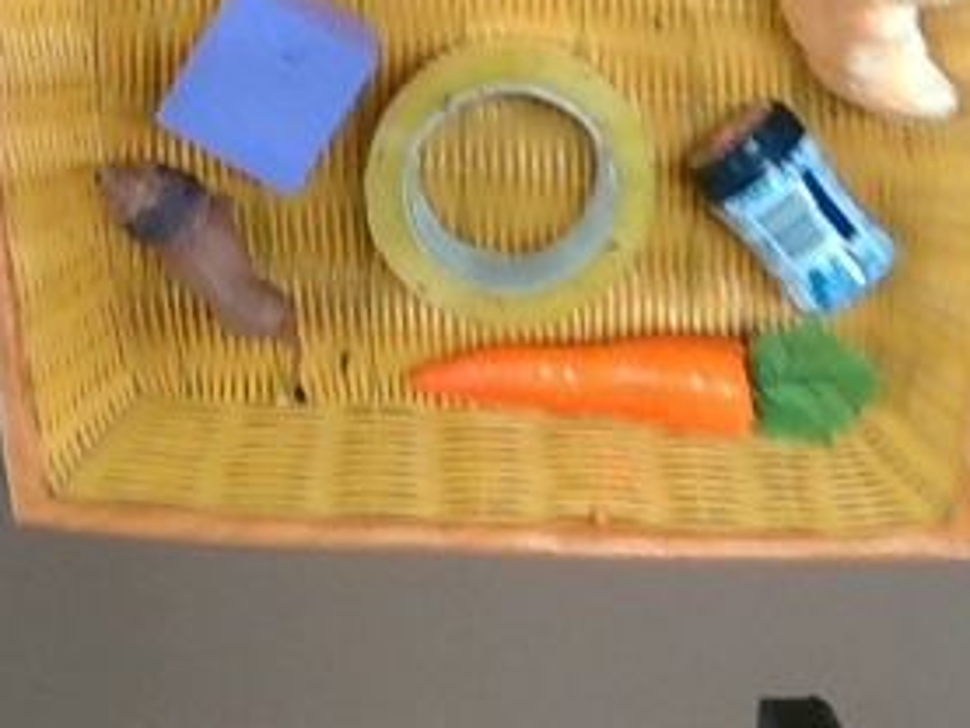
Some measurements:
> If things can only be pushed rightward in the camera's view, which of the tape or the block at pixel 278,68 should be pushed to widen the gap between them?
The tape
> Sorting the tape and the block at pixel 278,68 by pixel x in descending order, which comes first, the tape or the block at pixel 278,68?
The tape
